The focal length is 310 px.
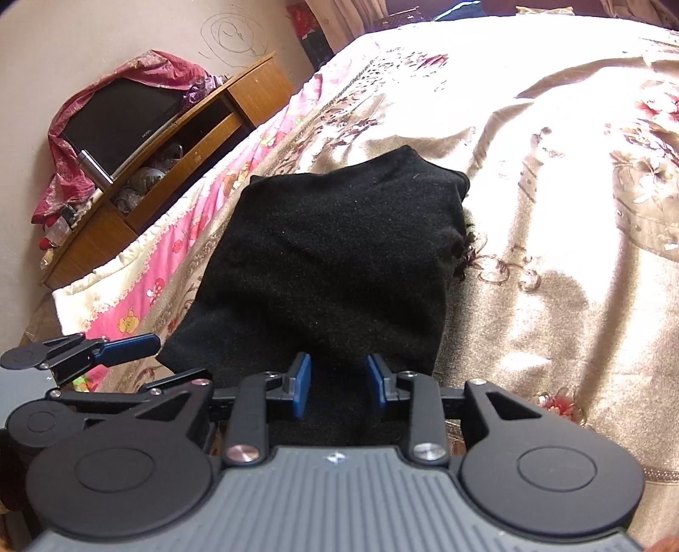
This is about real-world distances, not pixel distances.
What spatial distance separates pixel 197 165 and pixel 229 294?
1039 millimetres

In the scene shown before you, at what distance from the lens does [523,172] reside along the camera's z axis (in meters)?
0.242

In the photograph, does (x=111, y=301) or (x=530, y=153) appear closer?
(x=530, y=153)

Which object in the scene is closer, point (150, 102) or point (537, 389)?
point (537, 389)

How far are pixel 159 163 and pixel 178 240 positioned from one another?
75.1 centimetres

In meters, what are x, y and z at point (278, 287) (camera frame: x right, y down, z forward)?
(-0.041, 0.003, 0.222)

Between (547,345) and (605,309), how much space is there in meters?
0.047

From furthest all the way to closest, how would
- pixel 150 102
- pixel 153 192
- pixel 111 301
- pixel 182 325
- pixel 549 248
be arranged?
pixel 150 102 → pixel 153 192 → pixel 111 301 → pixel 182 325 → pixel 549 248

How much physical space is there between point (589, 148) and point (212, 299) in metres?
0.384

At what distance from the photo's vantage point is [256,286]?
0.752 feet

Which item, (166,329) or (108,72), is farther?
(108,72)

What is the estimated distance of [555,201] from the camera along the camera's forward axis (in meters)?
0.208

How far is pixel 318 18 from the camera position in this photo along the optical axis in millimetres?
1626

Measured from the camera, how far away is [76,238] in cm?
79.2

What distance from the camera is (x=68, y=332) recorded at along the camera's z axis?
41.6cm

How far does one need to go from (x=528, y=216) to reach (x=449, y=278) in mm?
94

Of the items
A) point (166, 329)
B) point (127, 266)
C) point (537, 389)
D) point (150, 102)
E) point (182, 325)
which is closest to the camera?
point (537, 389)

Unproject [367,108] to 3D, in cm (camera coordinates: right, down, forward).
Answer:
(5.3, -29.9, 48.5)

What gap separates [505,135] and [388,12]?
1.964m

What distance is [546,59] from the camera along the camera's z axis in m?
0.352

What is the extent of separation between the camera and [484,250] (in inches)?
8.36

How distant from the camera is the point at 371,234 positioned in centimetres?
21.1

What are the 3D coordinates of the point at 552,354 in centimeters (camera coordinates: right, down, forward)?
(12.6, 4.1, 15.1)
